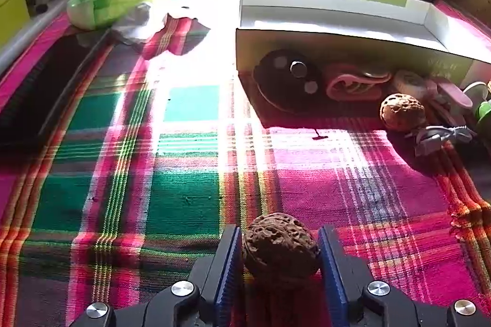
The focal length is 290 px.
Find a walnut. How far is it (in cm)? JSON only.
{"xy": [280, 252], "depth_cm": 10.1}
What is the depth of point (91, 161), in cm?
14.8
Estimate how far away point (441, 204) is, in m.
0.146
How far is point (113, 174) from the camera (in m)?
0.144
